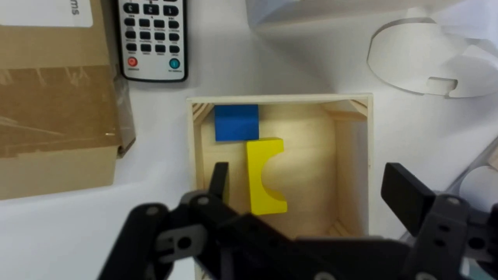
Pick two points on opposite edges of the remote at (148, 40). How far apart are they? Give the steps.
Actual span ≈ 4.7 cm
Edge pixels: (119, 40), (184, 40)
Span in the image = 184 - 119 = 65 px
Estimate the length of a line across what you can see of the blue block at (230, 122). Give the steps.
Actual span ≈ 3.6 cm
Edge pixels: (214, 123), (258, 122)
Span in the image = √((258 - 214)² + (123 - 122)²) = 44 px
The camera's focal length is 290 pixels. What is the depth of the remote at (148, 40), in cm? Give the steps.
Distance from the camera = focal length · actual span / span in the image = 290 · 4.7 / 65 = 21.0 cm
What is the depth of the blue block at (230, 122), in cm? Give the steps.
Distance from the camera = focal length · actual span / span in the image = 290 · 3.6 / 44 = 23.7 cm
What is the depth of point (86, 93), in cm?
18.7
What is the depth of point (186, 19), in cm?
21.2
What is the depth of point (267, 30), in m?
0.24
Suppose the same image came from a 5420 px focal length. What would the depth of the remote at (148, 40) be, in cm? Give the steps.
Distance from the camera = focal length · actual span / span in the image = 5420 · 4.7 / 65 = 391.9 cm
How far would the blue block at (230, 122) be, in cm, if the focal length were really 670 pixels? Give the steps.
Distance from the camera = focal length · actual span / span in the image = 670 · 3.6 / 44 = 54.8 cm
